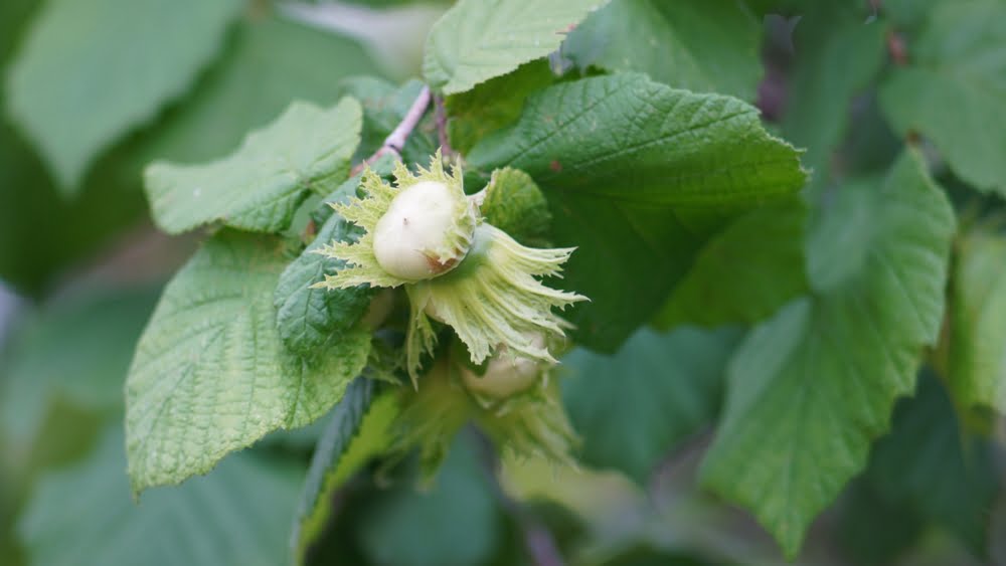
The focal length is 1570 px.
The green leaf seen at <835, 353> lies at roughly 31.6 cm from the camera.
